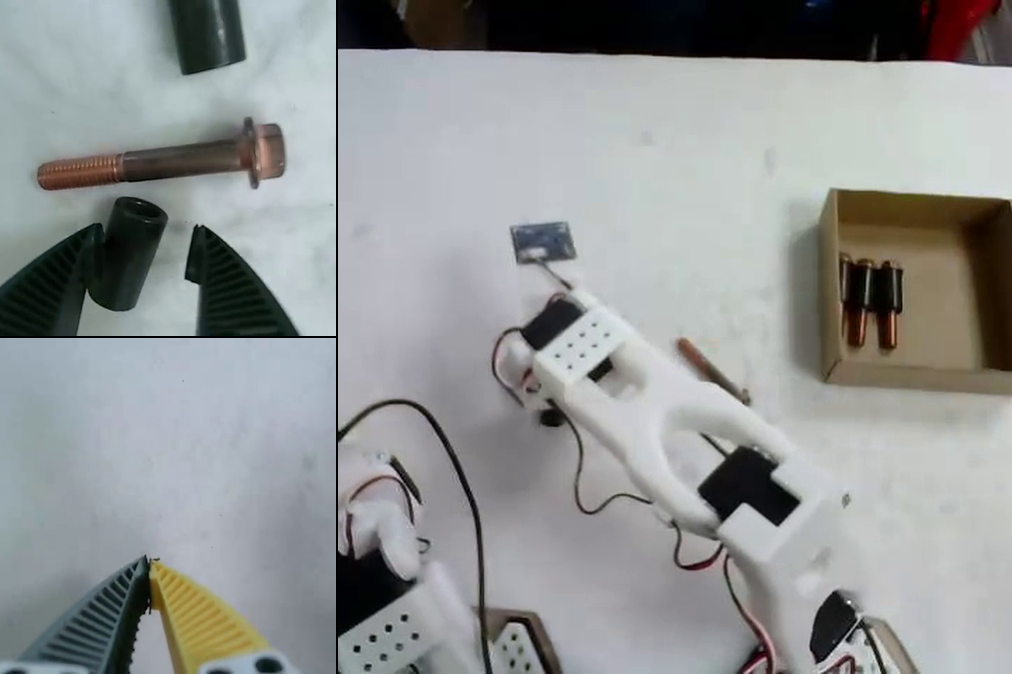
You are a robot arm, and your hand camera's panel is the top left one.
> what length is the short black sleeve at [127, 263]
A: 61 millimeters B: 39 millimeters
B
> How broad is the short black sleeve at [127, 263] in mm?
18 millimeters
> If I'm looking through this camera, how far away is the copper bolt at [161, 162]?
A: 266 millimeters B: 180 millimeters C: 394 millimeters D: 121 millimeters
D
